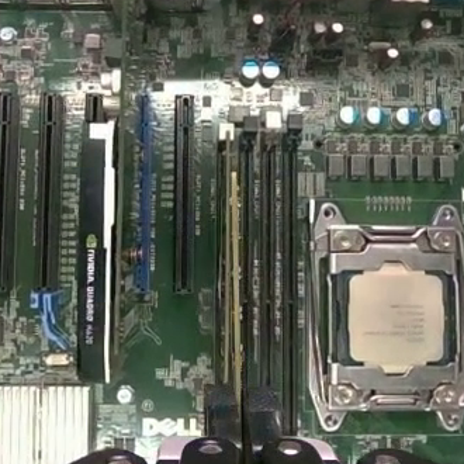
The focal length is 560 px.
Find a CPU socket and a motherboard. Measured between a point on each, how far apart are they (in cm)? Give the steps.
CPU socket: at (390, 319), depth ≈ 24.9 cm
Motherboard: at (155, 211), depth ≈ 25.7 cm
Offset across the image ≈ 11.6 cm
Depth offset = 25.7 - 24.9 = 0.8 cm
Distance = √(offset across the image² + depth offset²) = √(11.6² + 0.8²) = 11.6 cm
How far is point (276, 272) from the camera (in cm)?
25.5
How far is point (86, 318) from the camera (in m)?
0.184
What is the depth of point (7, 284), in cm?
25.2
